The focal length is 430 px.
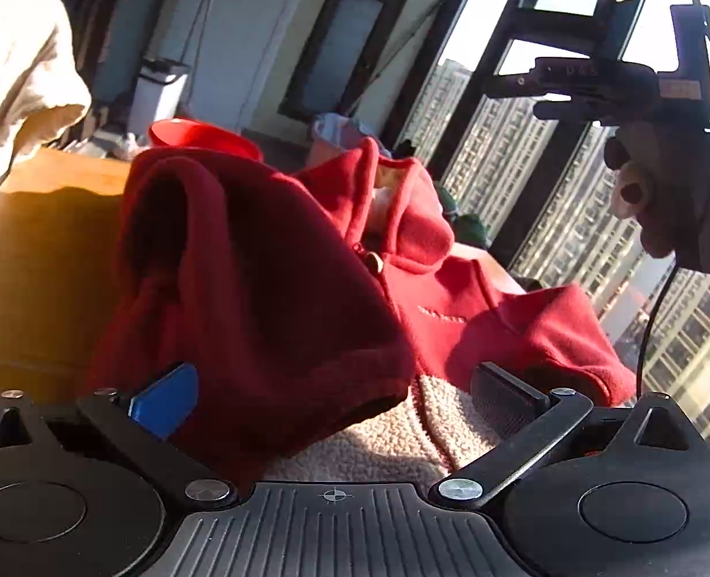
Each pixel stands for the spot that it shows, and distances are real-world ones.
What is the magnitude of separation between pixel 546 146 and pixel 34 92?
1509 millimetres

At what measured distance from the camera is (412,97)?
7.552ft

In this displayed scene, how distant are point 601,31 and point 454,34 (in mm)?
1217

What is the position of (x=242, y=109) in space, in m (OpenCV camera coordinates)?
(-0.612, -0.979, 2.172)

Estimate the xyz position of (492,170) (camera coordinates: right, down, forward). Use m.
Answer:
(0.561, -0.470, 1.634)

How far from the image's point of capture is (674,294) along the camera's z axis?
0.878 meters

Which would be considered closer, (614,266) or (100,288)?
(100,288)

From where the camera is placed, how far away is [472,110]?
69.59 inches

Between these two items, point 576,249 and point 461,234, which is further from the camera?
point 461,234

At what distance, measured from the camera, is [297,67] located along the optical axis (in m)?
2.129

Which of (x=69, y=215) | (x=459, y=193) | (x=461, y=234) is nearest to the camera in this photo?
(x=69, y=215)

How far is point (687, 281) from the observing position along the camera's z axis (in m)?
0.846

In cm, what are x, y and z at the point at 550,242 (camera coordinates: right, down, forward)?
(64.2, -14.0, 130.4)

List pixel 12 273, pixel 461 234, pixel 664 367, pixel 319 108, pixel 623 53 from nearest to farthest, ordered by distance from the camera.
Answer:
pixel 12 273, pixel 664 367, pixel 623 53, pixel 461 234, pixel 319 108

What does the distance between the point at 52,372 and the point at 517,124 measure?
1726 mm

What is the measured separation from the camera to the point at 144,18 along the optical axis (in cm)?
168.4

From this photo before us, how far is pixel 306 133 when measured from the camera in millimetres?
2371

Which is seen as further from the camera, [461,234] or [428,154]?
[428,154]

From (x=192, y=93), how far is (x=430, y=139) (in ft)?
4.219

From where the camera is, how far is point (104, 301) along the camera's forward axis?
212mm

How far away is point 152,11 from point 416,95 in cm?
153.8

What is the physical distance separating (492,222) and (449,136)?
1.758 ft

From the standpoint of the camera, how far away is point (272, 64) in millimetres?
2069
